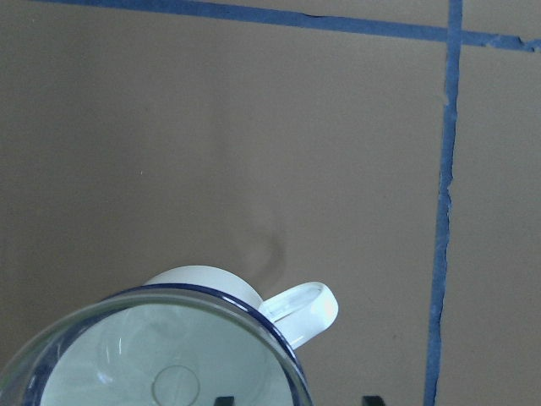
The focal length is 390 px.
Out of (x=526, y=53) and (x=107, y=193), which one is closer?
(x=107, y=193)

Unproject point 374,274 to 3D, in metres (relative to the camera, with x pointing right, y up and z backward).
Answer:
(0.068, -0.045, -0.258)

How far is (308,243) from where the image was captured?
254mm

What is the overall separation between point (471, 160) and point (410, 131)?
1.82 inches

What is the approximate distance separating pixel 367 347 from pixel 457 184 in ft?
0.41

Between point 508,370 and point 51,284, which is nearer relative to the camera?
point 51,284

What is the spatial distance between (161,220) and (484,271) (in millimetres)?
217

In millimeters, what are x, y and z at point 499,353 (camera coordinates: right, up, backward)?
(155, -101, -266)

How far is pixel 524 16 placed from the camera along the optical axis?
0.27 m

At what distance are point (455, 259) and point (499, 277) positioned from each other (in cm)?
3.4

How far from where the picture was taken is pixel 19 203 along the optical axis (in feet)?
0.79

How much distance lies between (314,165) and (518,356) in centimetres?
19.2

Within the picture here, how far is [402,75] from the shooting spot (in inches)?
10.24

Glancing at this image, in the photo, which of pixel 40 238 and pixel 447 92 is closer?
pixel 40 238

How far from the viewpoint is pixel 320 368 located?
0.26 meters

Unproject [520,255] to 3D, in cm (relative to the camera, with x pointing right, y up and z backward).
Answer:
(17.0, -3.4, -26.7)

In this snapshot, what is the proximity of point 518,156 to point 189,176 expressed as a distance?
221mm

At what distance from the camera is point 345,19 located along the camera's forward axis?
0.26 metres

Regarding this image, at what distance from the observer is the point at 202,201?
24.9cm

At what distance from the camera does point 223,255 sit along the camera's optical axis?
24.9 cm

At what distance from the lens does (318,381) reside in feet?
0.84
